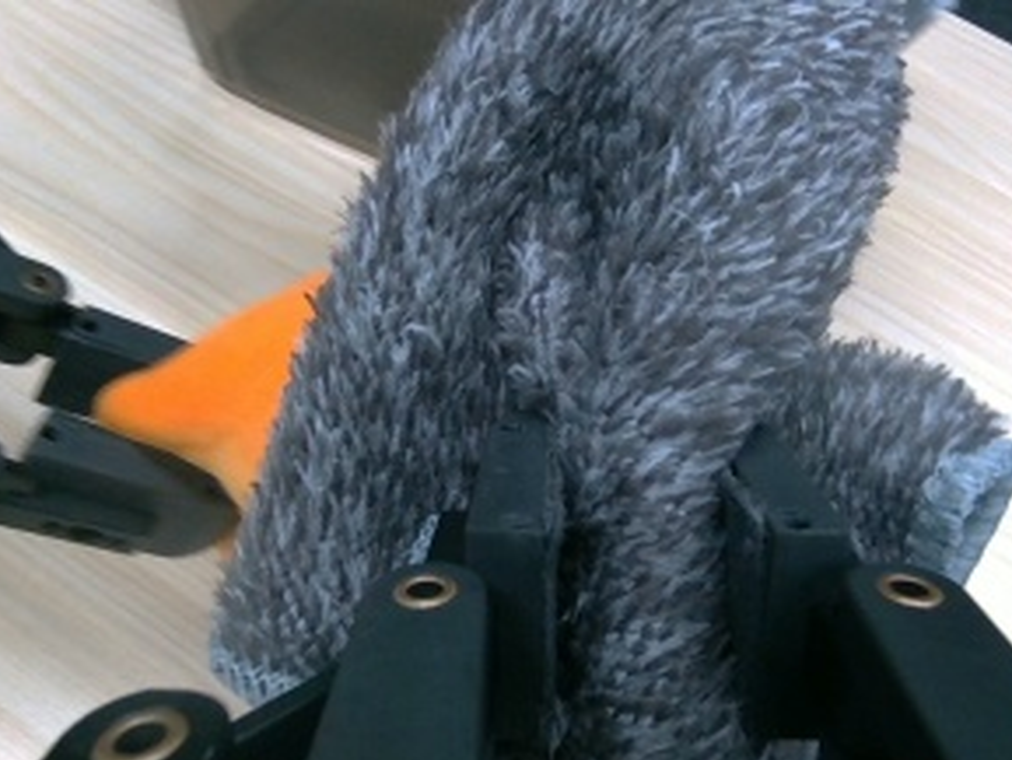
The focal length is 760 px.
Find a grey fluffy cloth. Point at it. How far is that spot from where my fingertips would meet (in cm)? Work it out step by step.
Where the fingertips would meet: pixel (618, 478), depth ≈ 11.2 cm
Grey fluffy cloth: pixel (642, 211), depth ≈ 8.8 cm
Forward = object depth − fingertip depth = 8.8 − 11.2 = -2.4 cm
Right of the fingertips ≈ 0.1 cm
Down from the fingertips ≈ -3.3 cm
Distance = √(forward² + right² + down²) = √((-2.4)² + 0.1² + (-3.3)²) = 4.1 cm
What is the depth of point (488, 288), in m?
0.093
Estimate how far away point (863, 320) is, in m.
0.287
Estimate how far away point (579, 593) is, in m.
0.087
